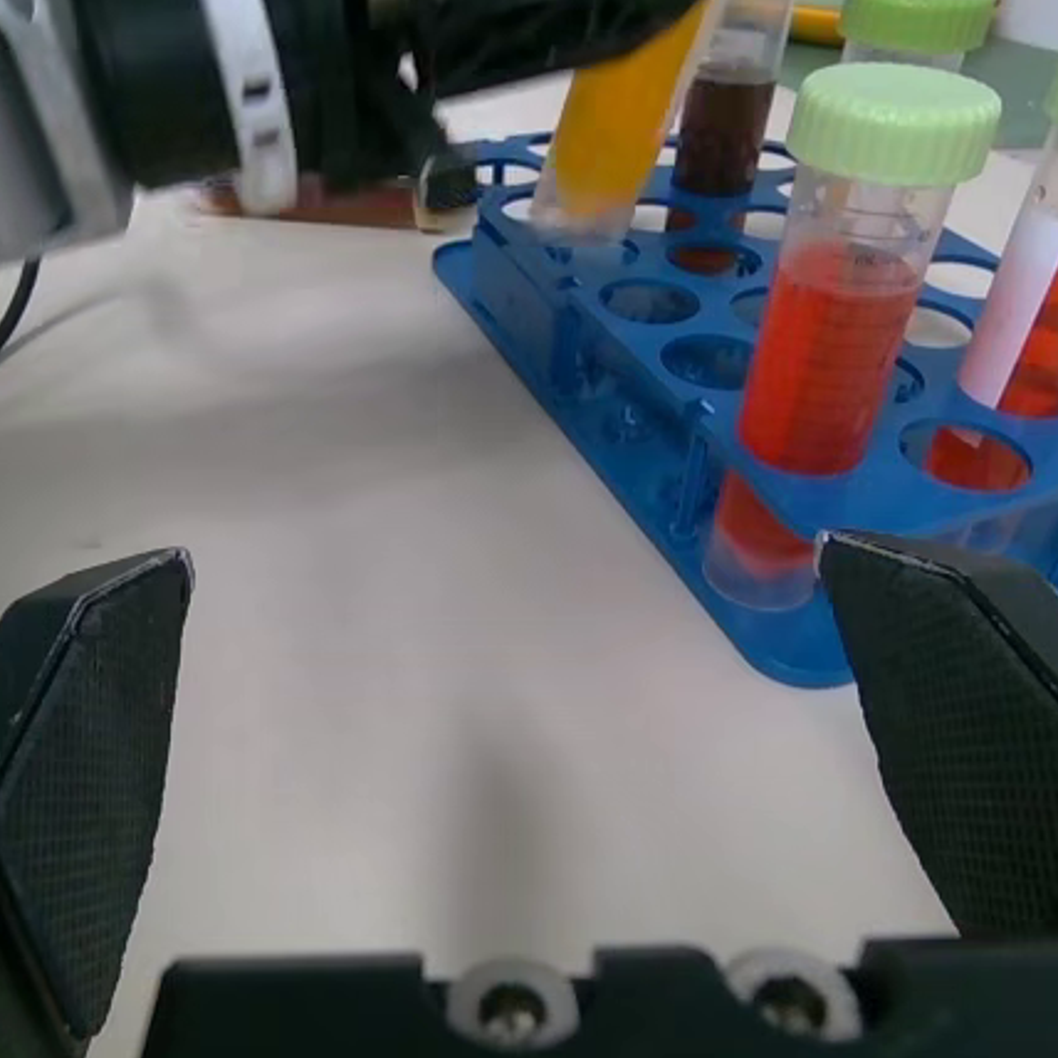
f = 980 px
Would you mind estimating how wide the green cap @ (886, 124) is? Use mm.
Answer:
32 millimetres
Can you tell how far the green cap @ (886, 124) is from the camera? Use mm.
Answer:
159 millimetres
